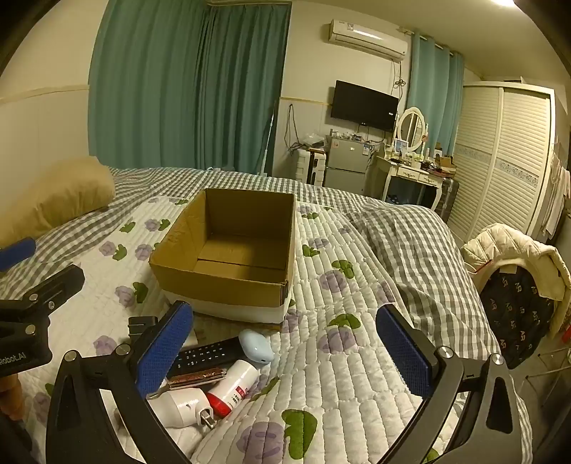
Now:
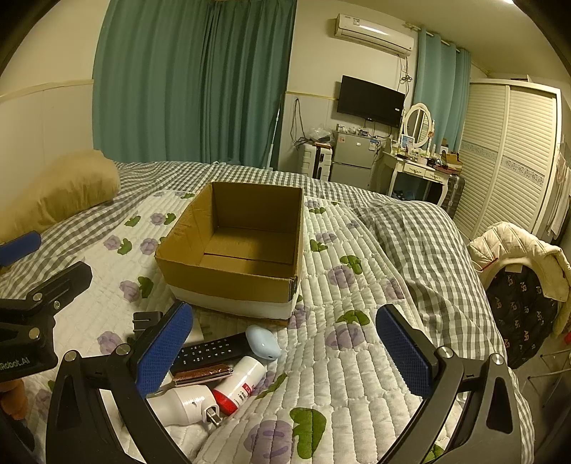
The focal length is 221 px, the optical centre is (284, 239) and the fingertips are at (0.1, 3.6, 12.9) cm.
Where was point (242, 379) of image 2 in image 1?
[235, 383]
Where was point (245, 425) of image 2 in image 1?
[238, 427]
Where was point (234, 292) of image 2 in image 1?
[227, 297]
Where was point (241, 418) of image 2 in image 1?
[235, 420]
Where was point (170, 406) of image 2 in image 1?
[165, 408]
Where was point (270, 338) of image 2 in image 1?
[263, 342]
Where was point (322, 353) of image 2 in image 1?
[314, 357]
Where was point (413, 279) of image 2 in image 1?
[405, 283]
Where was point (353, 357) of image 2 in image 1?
[344, 360]
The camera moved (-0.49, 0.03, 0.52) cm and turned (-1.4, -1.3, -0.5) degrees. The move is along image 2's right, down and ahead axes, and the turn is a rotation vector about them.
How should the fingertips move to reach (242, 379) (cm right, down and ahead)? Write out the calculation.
In image 1: (235, 383)
Lens distortion: too large to triangulate
Depth ≈ 21.0 cm
Right of the camera ≈ -4.8 cm
Down from the camera ≈ 15.8 cm
Offset = (right, down, depth) − fingertips = (-4.8, 15.8, 21.0) − (0.1, 3.6, 12.9) = (-4.9, 12.2, 8.1) cm
Between the fingers? no
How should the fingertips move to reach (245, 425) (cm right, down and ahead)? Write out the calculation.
In image 1: (238, 427)
Lens distortion: too large to triangulate
Depth ≈ 14.3 cm
Right of the camera ≈ -3.5 cm
Down from the camera ≈ 16.6 cm
Offset = (right, down, depth) − fingertips = (-3.5, 16.6, 14.3) − (0.1, 3.6, 12.9) = (-3.6, 13.0, 1.4) cm
Between the fingers? no
